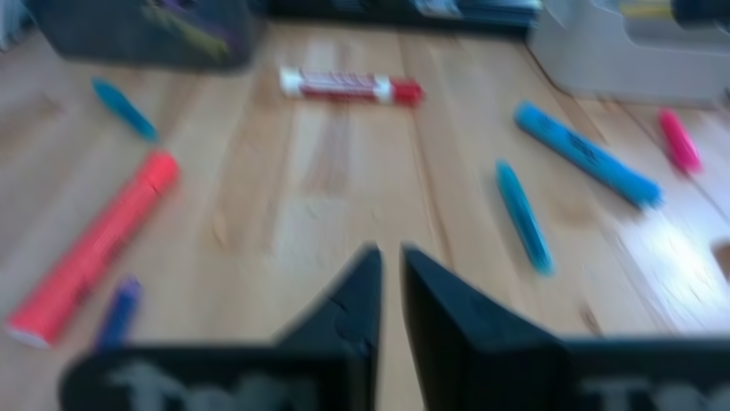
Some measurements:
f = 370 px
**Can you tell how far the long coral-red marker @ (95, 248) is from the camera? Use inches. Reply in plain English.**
The estimated depth of the long coral-red marker @ (95, 248) from the camera is 7.4 inches.

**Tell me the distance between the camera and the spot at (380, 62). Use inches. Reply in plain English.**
The spot at (380, 62) lies at roughly 15.0 inches from the camera.

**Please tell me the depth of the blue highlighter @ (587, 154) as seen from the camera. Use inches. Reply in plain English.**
Measured from the camera, the blue highlighter @ (587, 154) is 10.9 inches away.

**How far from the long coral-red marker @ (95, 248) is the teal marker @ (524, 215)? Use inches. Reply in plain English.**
The teal marker @ (524, 215) and the long coral-red marker @ (95, 248) sit about 9.6 inches from each other.

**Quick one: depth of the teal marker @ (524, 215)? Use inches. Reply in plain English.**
The teal marker @ (524, 215) has a depth from the camera of 9.3 inches.

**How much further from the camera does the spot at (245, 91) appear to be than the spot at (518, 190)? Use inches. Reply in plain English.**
Measured from the camera, the spot at (245, 91) sits behind the spot at (518, 190) by 2.9 inches.

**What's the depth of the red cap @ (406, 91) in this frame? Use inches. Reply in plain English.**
The distance between the lens and the red cap @ (406, 91) is 12.6 inches.

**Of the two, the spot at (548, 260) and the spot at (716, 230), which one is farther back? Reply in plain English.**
Between the spot at (548, 260) and the spot at (716, 230), the greater distance from the camera belongs to the spot at (716, 230).

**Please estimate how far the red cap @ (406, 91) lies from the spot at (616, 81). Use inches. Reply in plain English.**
The real-world distance between the red cap @ (406, 91) and the spot at (616, 81) is approximately 8.2 inches.

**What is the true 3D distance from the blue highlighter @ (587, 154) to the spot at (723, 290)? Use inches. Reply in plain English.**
In the real scene, the blue highlighter @ (587, 154) and the spot at (723, 290) are separated by 4.5 inches, point to point.

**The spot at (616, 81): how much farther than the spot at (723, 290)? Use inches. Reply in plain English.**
Behind the spot at (723, 290), at a greater camera distance, sits the spot at (616, 81), by 5.3 inches.

